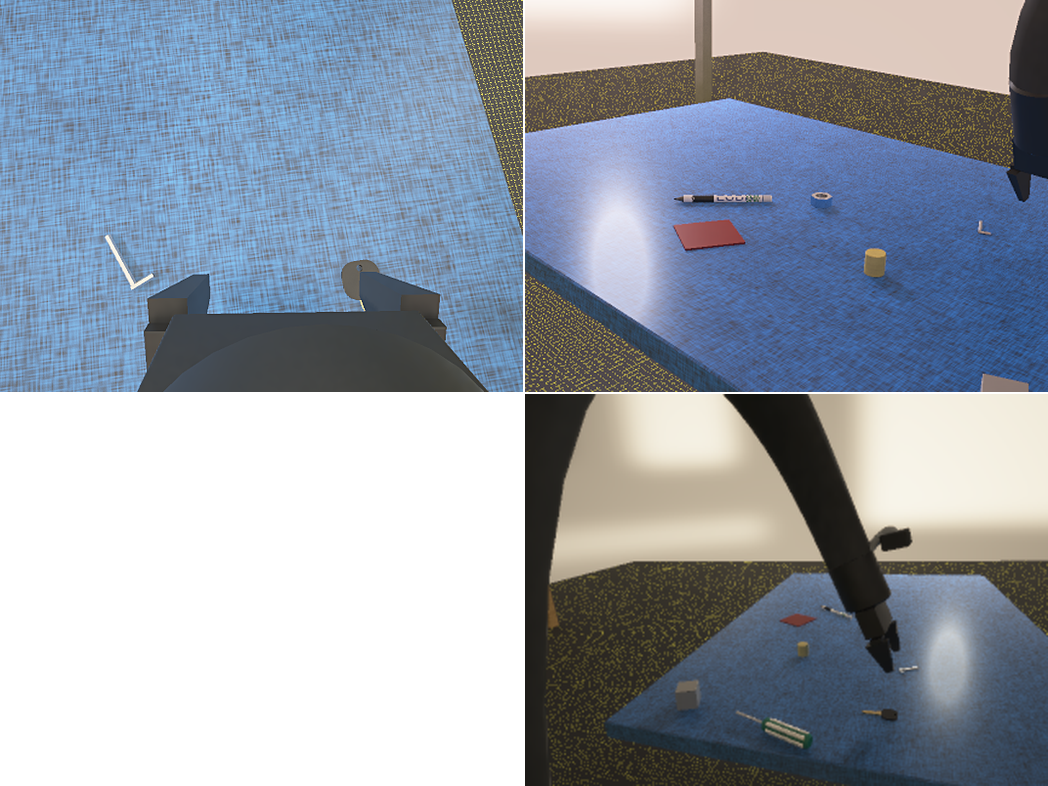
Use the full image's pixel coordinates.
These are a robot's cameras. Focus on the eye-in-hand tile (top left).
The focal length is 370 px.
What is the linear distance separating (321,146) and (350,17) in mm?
105

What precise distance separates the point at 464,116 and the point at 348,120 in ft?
0.266

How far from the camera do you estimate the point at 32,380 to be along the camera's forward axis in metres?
0.215

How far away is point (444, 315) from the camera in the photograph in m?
0.224

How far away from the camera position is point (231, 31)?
271 mm

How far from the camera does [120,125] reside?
0.831 ft

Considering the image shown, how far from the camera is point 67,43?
10.55 inches

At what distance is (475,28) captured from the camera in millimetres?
1024

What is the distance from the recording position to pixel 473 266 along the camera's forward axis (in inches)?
9.10

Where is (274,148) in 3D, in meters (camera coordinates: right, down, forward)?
(0.009, -0.032, 0.250)

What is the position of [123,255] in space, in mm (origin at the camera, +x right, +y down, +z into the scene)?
(-86, 37, 233)

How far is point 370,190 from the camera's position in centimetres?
24.3

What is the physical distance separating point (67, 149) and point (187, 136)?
0.080 metres

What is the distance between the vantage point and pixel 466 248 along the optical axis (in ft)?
0.767

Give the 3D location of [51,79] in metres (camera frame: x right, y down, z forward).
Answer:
(-0.147, -0.081, 0.261)
